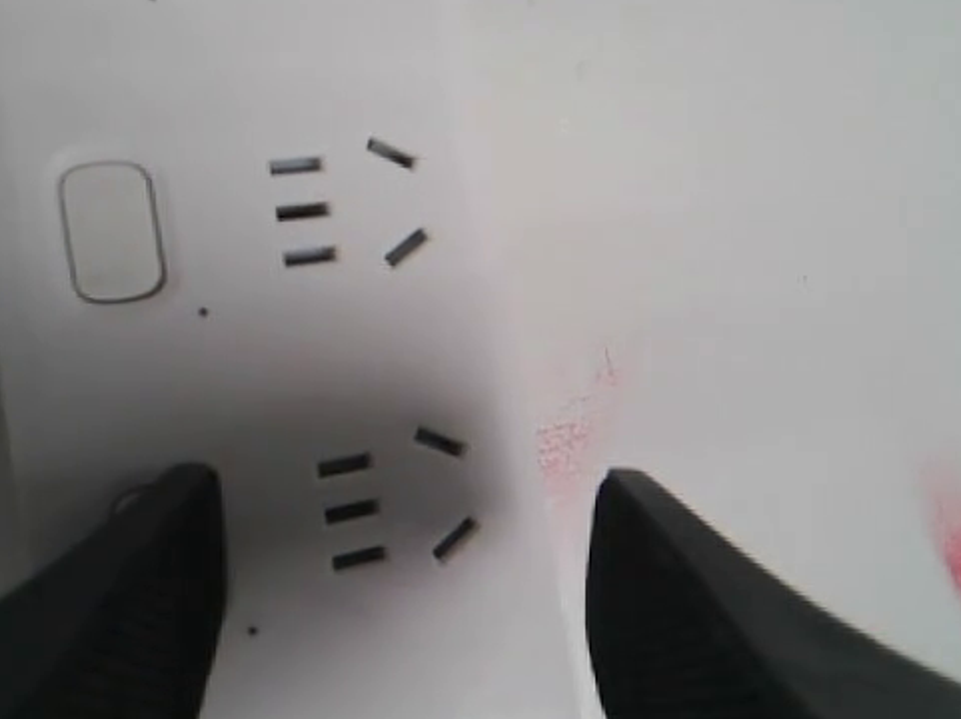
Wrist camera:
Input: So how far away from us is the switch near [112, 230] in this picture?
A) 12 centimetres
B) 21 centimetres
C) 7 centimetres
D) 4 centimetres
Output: A) 12 centimetres
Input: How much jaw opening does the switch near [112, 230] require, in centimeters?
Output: 1 centimetre.
